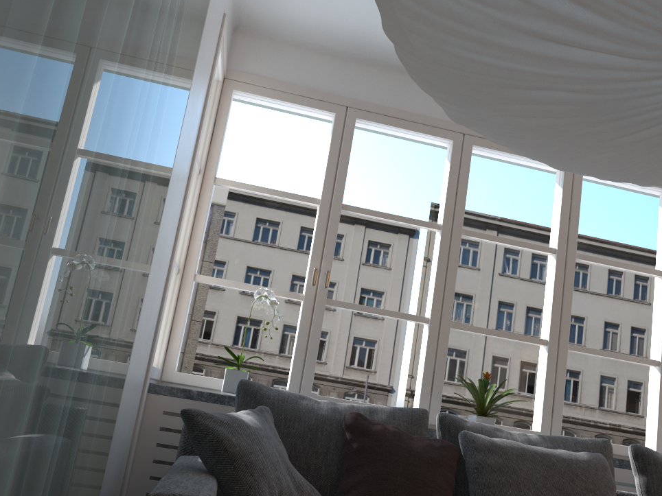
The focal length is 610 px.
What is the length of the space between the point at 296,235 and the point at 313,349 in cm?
5779

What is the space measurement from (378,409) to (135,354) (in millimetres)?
1019

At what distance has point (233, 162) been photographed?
30.8 meters

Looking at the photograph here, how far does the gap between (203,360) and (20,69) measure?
60.3m

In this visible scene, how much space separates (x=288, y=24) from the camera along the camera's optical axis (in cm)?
336

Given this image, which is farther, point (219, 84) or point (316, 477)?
point (219, 84)

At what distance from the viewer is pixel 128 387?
2.10 meters

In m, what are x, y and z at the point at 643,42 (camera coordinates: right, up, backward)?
(0.49, 0.32, -0.98)

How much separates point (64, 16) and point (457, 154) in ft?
9.12

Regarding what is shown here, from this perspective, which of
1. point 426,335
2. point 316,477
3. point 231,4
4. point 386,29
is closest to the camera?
point 386,29

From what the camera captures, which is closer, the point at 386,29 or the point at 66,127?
the point at 66,127

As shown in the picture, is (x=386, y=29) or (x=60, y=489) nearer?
(x=386, y=29)

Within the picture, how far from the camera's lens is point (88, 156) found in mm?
1194

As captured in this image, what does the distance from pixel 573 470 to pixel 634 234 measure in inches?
961

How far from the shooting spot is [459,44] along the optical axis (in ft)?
3.74

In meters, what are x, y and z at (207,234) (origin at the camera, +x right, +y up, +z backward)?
(-12.31, 1.33, -60.62)

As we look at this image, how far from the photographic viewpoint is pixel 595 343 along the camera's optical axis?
159ft

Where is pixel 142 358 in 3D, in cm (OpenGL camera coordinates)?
(-72, -42, -231)

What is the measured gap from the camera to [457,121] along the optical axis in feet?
4.90

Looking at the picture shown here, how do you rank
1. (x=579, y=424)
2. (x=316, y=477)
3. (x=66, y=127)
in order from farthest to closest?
(x=579, y=424) > (x=316, y=477) > (x=66, y=127)

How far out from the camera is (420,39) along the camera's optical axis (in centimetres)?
119

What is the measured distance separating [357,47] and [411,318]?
5.01 ft

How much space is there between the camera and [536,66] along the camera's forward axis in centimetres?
110
